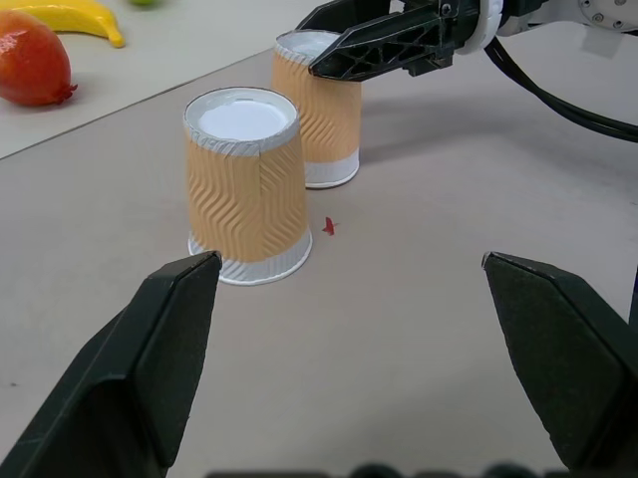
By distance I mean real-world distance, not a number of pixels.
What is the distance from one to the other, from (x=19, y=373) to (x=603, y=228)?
1.150ft

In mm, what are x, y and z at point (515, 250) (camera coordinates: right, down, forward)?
(125, 7, 249)

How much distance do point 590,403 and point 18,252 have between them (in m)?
0.268

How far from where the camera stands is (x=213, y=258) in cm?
9.5

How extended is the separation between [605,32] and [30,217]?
390 millimetres

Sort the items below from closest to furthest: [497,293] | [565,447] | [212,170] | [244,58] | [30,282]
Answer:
1. [565,447]
2. [497,293]
3. [212,170]
4. [30,282]
5. [244,58]

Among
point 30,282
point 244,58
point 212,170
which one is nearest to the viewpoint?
point 212,170

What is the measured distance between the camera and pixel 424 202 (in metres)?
0.277

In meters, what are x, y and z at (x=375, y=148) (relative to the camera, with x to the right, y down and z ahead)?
(0.046, -0.073, 0.318)

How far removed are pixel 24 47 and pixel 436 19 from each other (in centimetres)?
29.8

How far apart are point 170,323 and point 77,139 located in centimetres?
29.4

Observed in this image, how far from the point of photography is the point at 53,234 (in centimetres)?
23.3

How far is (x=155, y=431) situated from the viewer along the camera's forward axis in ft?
0.209

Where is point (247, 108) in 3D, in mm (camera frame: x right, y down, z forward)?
(-34, -62, 187)

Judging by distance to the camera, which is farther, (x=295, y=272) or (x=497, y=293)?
(x=295, y=272)

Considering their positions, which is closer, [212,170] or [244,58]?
[212,170]

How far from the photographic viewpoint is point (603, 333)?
0.210 ft

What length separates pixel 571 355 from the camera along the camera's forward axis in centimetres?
7.0

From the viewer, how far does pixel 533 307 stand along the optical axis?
3.18 inches

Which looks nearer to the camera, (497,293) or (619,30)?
(497,293)

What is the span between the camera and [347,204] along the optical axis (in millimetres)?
270

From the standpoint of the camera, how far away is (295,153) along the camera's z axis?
0.193 meters

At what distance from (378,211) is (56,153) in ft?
0.777
